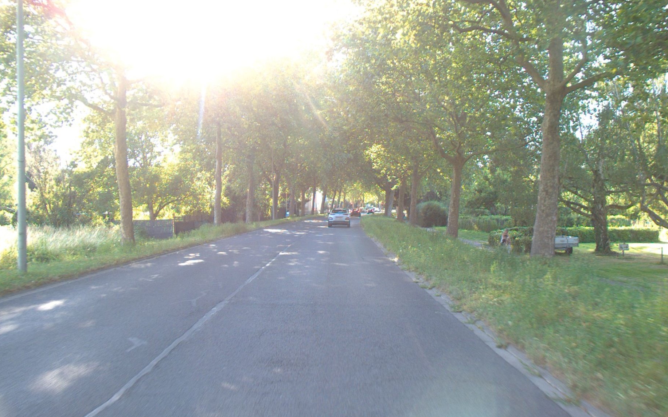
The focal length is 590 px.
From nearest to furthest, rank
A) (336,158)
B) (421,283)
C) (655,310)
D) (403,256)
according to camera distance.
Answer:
(655,310)
(421,283)
(403,256)
(336,158)

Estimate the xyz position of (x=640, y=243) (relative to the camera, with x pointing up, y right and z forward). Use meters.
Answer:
(-2.42, 21.99, 41.99)

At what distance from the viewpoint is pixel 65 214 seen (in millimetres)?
49978

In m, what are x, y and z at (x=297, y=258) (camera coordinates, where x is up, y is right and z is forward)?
(-1.50, -1.13, 18.29)

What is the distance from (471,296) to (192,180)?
4553 centimetres

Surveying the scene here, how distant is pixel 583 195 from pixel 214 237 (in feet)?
65.7

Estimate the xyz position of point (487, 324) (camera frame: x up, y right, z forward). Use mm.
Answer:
(-1485, 2056, 7872)

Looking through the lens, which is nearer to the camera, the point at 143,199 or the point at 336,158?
the point at 143,199

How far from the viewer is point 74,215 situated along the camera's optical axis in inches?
1998

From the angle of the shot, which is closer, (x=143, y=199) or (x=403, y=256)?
(x=403, y=256)

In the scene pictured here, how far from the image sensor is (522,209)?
33920mm

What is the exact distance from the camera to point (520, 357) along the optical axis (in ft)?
20.3

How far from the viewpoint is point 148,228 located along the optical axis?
52.7 metres

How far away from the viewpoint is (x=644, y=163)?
2889 centimetres

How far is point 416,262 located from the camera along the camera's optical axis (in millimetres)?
14660

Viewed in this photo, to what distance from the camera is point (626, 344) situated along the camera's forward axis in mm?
5170

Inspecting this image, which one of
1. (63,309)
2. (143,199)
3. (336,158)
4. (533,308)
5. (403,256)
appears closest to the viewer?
(533,308)

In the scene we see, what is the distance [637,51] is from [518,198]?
28.0 metres

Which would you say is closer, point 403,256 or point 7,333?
point 7,333

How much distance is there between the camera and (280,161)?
67710 mm

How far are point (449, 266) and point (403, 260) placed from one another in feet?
9.85

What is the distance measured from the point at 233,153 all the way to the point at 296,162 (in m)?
26.7

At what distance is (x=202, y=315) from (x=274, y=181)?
5898 cm
